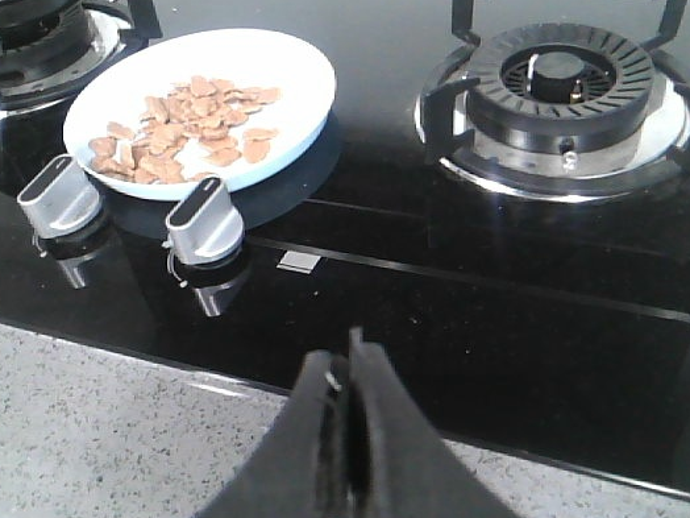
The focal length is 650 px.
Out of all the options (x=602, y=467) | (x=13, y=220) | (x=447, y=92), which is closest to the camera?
(x=602, y=467)

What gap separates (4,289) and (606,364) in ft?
1.043

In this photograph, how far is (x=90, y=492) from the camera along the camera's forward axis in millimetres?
286

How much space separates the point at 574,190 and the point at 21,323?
1.013ft

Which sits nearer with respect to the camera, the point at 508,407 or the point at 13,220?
the point at 508,407

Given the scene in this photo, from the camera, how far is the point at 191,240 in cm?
33.6

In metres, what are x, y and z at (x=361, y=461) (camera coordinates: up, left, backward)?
(-0.028, -0.002, -0.092)

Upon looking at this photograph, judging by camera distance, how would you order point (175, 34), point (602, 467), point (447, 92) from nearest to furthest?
point (602, 467) < point (447, 92) < point (175, 34)

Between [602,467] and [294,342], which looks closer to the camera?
[602,467]

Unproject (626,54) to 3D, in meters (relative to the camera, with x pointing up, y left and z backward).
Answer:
(0.129, -0.177, -0.408)

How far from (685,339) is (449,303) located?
10.6 centimetres

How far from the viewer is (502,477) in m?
0.273

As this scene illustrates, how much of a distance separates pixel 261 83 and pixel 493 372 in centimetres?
28.7

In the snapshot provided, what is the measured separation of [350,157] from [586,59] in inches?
6.54

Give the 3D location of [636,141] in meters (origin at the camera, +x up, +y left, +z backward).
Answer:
(0.069, -0.172, -0.385)

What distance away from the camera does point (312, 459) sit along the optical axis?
80 millimetres

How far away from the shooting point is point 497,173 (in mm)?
377

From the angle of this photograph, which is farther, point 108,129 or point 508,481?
point 108,129

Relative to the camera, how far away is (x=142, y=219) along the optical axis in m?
0.395

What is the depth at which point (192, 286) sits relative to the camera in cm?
35.3

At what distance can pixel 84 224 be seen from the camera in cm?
37.9

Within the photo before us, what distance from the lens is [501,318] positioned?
319 mm

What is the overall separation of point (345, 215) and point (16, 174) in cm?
23.6
